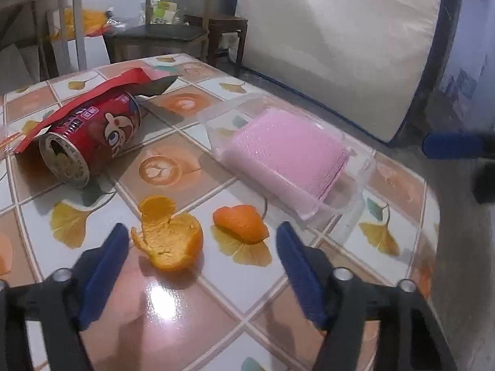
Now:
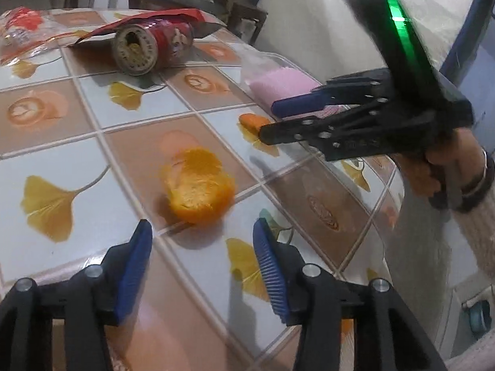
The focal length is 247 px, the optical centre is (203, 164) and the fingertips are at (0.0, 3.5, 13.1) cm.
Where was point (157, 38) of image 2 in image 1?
[80, 143]
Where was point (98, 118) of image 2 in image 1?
[41, 269]
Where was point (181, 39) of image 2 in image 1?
[118, 124]
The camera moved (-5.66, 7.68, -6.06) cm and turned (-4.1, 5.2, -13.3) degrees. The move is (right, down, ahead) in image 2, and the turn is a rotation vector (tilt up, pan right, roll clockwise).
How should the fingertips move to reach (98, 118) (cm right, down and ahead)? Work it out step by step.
Match in image 1: (41, 269)
Lens distortion: too large to triangulate
Depth by eye ≈ 19.5 cm
Right of the camera ≈ -9.0 cm
Down from the camera ≈ -4.0 cm
Offset = (right, down, depth) − fingertips = (-9.0, -4.0, 19.5) − (0.0, 3.5, 13.1) = (-9.0, -7.5, 6.4) cm
Between the fingers? no
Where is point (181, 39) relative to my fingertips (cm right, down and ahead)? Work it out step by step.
Match in image 1: (118, 124)
Lens distortion: significant, but it mostly cancels in the depth
Corrected for the turn = (118, 124) rotated by (4.1, -5.2, 13.3) degrees = (105, 82)
Shift in x = 105 − 181 = -76 px
Pixels from centre = 105 − 203 = -98 px
Depth = (focal length × move right − pixels from centre × move ahead) ÷ shift = (247 × (-5.66) − (-98) × (-6.06)) ÷ (-76) = (-1398.02 − 593.88) ÷ (-76) = -1991.9 ÷ (-76) = 26.2 cm
Right of the camera ≈ -2.6 cm
Down from the camera ≈ -14.7 cm
Offset = (right, down, depth) − fingertips = (-2.6, -14.7, 26.2) − (0.0, 3.5, 13.1) = (-2.6, -18.2, 13.1) cm
Between the fingers? no
